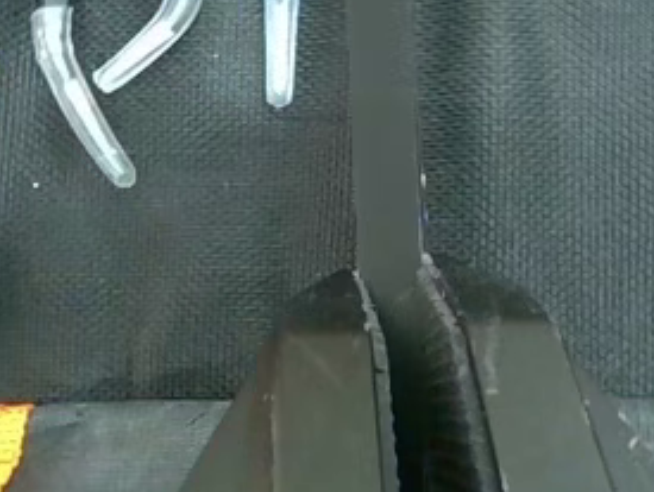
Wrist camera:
Any idea how far the tweezer located at (372,24) is from pixel (98,433) in centimetres? Answer in JSON.

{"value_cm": 5.6}

Pixel (472,153) — depth in centimetres? Answer in JSON.

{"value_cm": 11.0}

Please report the distance between the lens and pixel (338,115). Report lengths in centimetres. Answer in JSON.

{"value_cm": 11.1}

